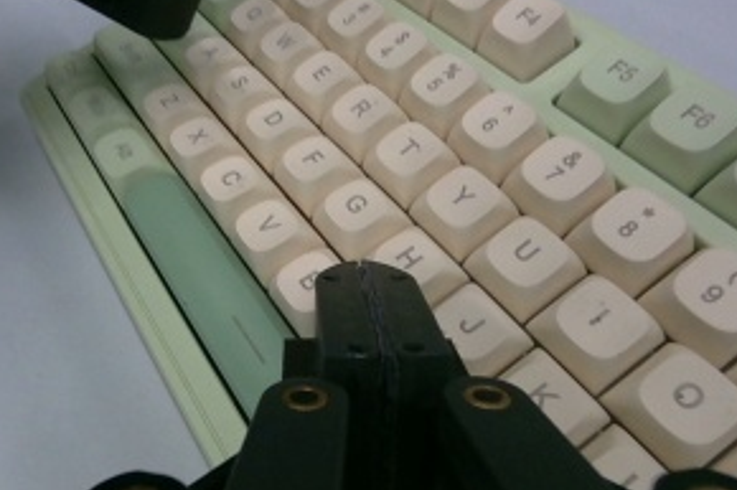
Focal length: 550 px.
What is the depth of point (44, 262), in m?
0.17
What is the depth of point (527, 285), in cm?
11.0
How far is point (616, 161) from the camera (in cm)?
12.1
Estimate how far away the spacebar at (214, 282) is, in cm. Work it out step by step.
Physical size ~ 1.7 cm
Edge pixels: (179, 304), (242, 265)
Size in the image = sqrt((242 - 179)**2 + (304 - 265)**2) = 74 px
Distance = focal length * physical size / size in the image = 550 * 1.7 / 74 = 12.6 cm
